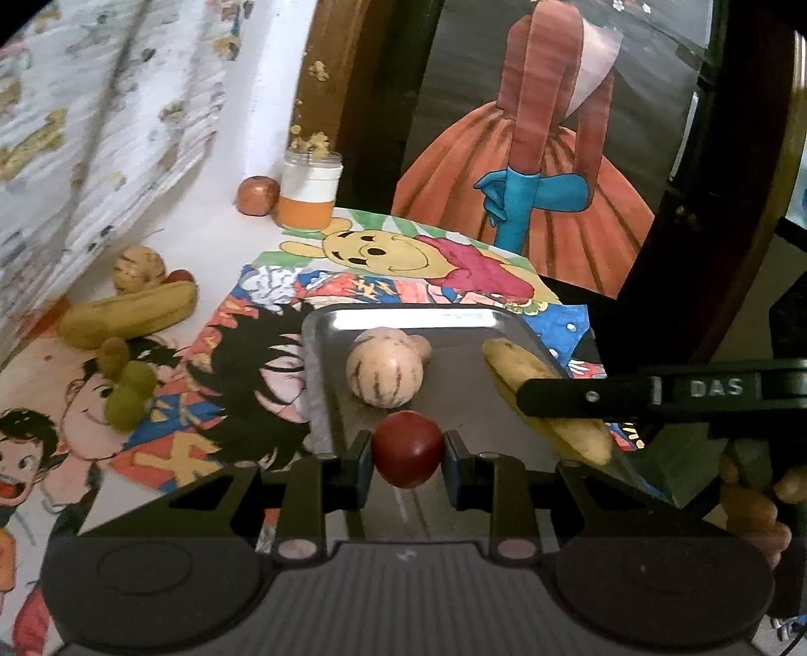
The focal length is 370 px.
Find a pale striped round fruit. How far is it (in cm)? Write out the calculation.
Pixel: (381, 367)
Edge pixels: (346, 372), (422, 372)
Size in the image = 422 − 346 = 76 px
Actual size ≈ 4.8 cm
Distance from the camera = focal length × actual size / size in the image = 370 × 4.8 / 76 = 23.4 cm
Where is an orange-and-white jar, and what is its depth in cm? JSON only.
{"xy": [308, 189], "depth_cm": 43.3}
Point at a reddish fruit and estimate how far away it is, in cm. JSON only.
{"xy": [257, 196], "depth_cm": 46.3}
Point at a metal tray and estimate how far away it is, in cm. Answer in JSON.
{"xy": [323, 384], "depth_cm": 23.6}
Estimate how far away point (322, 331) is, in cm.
29.1
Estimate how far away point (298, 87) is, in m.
0.439
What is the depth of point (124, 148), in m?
0.215
